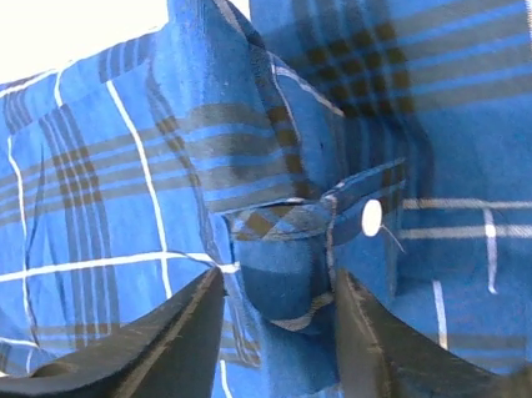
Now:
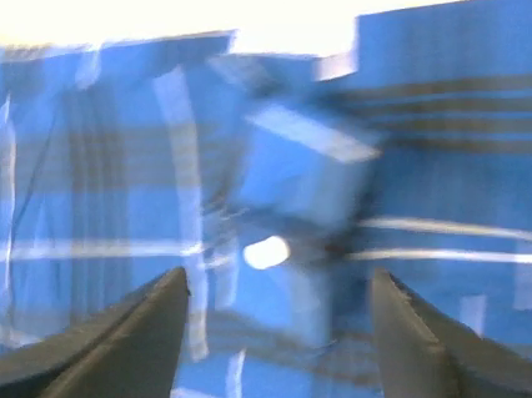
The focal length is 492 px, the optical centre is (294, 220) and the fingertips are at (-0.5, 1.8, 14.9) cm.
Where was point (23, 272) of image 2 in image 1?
[37, 290]
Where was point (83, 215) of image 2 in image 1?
[75, 230]
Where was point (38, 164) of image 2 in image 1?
[38, 186]
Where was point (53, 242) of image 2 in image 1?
[55, 259]
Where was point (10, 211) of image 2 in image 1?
[24, 234]
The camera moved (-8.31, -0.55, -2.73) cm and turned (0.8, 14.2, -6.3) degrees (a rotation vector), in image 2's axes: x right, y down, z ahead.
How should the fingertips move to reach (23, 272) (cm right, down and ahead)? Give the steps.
Match in image 1: (37, 290)
Lens distortion: small
With the camera's turn undone = (37, 290) rotated by (-0.8, -14.2, 6.3) degrees = (-155, 269)
Disparity in x = -155 - 23 = -178 px
Pixels from centre = -155 - 294 = -449 px
Depth = (focal length * move right - pixels from centre * move ahead) / disparity = (492 * (-8.31) - (-449) * (-2.73)) / (-178) = (-4088.52 - 1225.77) / (-178) = -5314.29 / (-178) = 29.9 cm
Right of the camera: about -16.7 cm
Down from the camera: about 3.2 cm
Offset = (right, down, depth) - fingertips = (-16.7, 3.2, 29.9) - (-0.5, 1.8, 14.9) = (-16.2, 1.4, 15.0) cm
Would the fingertips close on that exact spot? no
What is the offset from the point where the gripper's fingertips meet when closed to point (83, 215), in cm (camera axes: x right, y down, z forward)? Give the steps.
Match in image 1: (75, 230)
Lens distortion: small
With the camera's turn undone = (75, 230) rotated by (-0.8, -14.2, 6.3) degrees = (-93, 204)
Disparity in x = -93 - 83 = -176 px
Pixels from centre = -93 - 294 = -387 px
Depth = (focal length * move right - pixels from centre * move ahead) / disparity = (492 * (-8.31) - (-387) * (-2.73)) / (-176) = (-4088.52 - 1056.51) / (-176) = -5145.03 / (-176) = 29.2 cm
Right of the camera = (x - centre x) * depth / focal length = (83 - 294) * 29.2 / 492 = -12.5 cm
Down from the camera = (y - centre y) * depth / focal length = (215 - 220) * 29.2 / 492 = -0.3 cm
Offset = (right, down, depth) - fingertips = (-12.5, -0.3, 29.2) - (-0.5, 1.8, 14.9) = (-12.0, -2.1, 14.3) cm
Would the fingertips close on that exact spot? no
